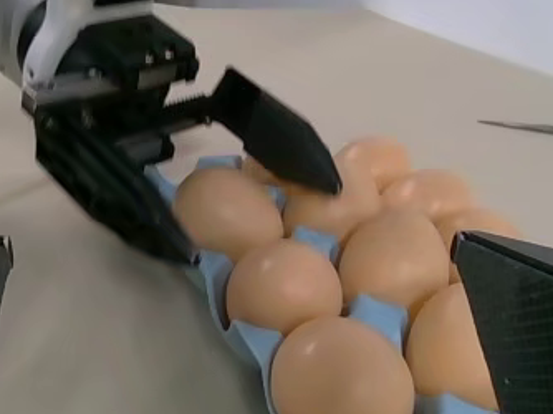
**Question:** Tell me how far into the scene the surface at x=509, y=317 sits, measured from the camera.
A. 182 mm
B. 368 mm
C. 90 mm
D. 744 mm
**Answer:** C

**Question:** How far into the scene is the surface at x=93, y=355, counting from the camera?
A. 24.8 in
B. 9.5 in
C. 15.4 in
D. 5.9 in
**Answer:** B

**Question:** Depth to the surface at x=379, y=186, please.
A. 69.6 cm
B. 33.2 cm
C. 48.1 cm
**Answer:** B

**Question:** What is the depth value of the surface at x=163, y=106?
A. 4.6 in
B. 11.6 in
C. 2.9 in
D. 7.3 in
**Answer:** B

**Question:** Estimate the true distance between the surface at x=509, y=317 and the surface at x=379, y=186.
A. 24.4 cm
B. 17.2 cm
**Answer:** A

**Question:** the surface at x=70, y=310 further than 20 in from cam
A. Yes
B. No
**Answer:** B

